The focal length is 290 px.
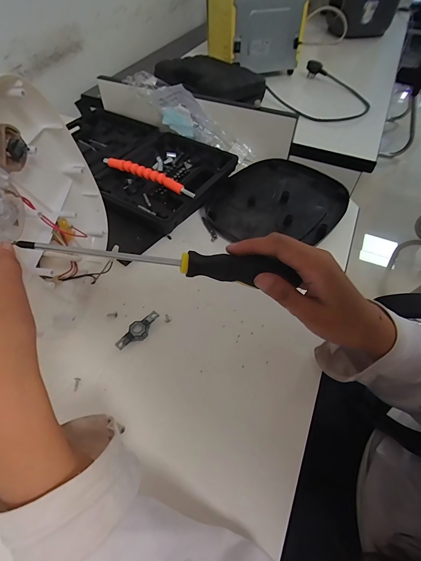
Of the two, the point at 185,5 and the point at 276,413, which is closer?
the point at 276,413

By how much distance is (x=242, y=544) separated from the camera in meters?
0.213

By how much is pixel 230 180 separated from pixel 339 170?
250mm

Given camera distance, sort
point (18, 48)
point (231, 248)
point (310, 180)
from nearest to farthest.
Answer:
point (231, 248) < point (310, 180) < point (18, 48)

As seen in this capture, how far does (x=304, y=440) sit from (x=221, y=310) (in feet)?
0.527

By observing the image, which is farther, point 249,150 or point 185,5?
point 185,5

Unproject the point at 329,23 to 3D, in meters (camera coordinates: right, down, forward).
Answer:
(0.393, -0.852, 0.975)

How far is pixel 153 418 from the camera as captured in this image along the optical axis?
11.47 inches

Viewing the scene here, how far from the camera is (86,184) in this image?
353mm

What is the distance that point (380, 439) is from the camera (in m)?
0.415

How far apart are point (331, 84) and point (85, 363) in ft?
2.816

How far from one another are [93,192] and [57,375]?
0.216m

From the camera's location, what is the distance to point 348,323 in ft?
0.766

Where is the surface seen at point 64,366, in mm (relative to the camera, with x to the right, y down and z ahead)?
(-155, 92, 314)

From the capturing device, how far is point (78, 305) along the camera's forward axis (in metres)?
0.359

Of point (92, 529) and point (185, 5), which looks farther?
point (185, 5)

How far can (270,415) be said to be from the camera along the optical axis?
0.304m

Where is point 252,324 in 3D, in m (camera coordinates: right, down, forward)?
(0.050, 0.053, 0.350)

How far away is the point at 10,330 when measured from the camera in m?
0.152

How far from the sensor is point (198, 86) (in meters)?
0.598

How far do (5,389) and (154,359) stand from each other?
19.2 centimetres

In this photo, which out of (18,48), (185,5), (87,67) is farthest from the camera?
(185,5)

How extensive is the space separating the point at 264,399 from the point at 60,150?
0.339 meters
